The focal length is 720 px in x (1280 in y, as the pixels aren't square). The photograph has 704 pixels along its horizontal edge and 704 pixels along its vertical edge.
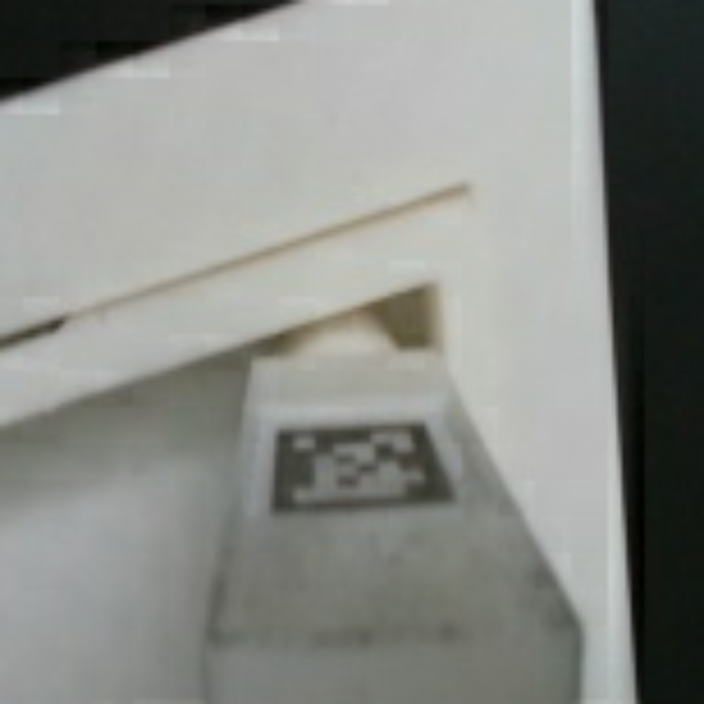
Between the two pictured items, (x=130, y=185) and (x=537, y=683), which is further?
(x=130, y=185)

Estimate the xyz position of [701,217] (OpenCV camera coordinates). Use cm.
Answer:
(6.8, -1.5, 14.5)

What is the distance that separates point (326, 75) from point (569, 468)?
0.175 ft

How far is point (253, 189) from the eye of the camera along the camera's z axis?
0.115m

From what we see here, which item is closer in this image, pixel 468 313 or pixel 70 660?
pixel 468 313

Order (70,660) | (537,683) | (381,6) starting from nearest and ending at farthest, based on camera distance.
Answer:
(537,683) → (381,6) → (70,660)

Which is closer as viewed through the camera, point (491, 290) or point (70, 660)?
point (491, 290)

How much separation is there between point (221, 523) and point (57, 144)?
5.7 cm

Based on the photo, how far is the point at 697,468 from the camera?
15.1 cm

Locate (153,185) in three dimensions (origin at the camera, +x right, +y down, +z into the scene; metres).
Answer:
(-0.032, -0.015, 0.115)

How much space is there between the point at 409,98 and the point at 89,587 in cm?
9.2

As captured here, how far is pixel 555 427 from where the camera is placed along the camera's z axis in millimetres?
119

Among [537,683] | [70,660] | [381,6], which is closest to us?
[537,683]

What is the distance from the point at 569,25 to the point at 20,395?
95 millimetres

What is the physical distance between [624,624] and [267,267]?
0.069 m

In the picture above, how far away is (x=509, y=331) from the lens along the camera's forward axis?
0.386ft

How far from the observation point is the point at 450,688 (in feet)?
0.199

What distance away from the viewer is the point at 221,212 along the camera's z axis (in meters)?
0.116

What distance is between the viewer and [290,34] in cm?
11.2

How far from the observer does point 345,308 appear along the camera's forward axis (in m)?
0.118

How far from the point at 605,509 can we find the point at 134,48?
9.9 cm

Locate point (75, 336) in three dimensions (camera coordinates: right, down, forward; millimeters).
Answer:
(-46, -2, 119)

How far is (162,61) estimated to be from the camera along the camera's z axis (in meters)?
0.112
